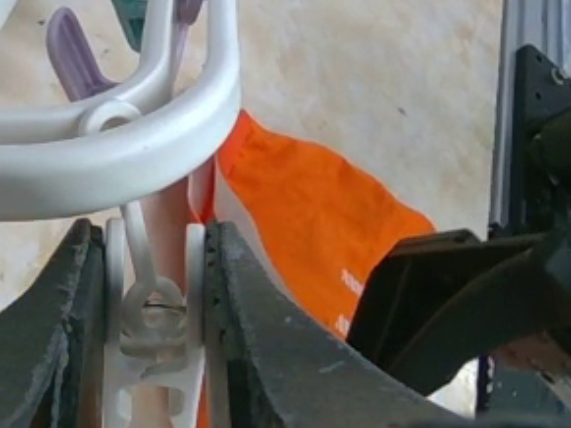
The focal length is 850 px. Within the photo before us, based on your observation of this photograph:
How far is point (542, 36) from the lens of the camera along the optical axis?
0.705 metres

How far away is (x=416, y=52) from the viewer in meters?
0.578

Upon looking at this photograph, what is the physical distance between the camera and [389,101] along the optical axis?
0.536m

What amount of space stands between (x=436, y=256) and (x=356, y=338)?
0.148 ft

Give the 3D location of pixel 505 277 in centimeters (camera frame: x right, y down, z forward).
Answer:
(5.9, 1.7, 24.8)

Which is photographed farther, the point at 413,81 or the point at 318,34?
the point at 413,81

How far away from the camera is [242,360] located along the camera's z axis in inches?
3.74

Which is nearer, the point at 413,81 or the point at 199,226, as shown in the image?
the point at 199,226

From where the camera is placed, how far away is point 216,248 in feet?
0.432

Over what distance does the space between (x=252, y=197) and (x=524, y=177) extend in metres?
0.253

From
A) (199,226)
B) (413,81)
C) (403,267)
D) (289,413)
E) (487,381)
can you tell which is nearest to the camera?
(289,413)

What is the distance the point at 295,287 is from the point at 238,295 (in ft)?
0.987

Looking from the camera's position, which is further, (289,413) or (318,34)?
(318,34)

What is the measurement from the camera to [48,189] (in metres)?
0.125

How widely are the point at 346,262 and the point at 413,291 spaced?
0.141 meters

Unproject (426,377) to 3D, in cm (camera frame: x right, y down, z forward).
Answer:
(4.1, 4.9, 27.3)

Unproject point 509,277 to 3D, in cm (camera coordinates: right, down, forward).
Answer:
(6.0, 1.7, 24.8)

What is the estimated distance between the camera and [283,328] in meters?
0.098

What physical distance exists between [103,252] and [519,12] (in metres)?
0.618

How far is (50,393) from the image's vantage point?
0.266 feet

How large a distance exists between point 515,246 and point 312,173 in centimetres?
18.6

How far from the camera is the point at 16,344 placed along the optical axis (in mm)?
89

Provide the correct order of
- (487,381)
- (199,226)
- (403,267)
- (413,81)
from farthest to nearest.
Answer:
(413,81) → (487,381) → (403,267) → (199,226)
